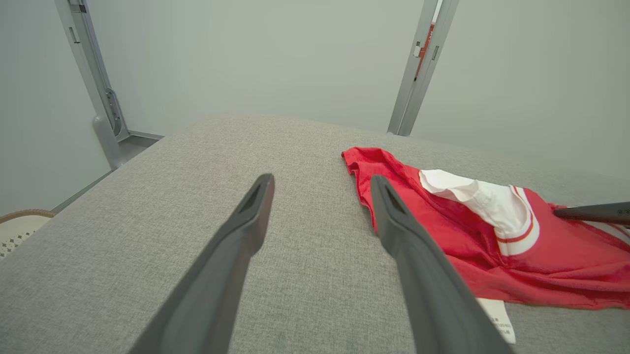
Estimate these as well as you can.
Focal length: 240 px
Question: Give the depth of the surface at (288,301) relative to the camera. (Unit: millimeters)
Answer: Roughly 187 millimeters.

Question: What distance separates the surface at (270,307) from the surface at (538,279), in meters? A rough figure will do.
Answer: Roughly 0.23 meters.

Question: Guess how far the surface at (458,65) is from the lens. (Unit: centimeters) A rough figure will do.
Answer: Roughly 63 centimeters.

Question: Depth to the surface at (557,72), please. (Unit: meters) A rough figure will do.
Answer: Roughly 0.59 meters.

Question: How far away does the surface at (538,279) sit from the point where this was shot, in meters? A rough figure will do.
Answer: Roughly 0.20 meters.

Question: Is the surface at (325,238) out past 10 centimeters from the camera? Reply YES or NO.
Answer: YES.

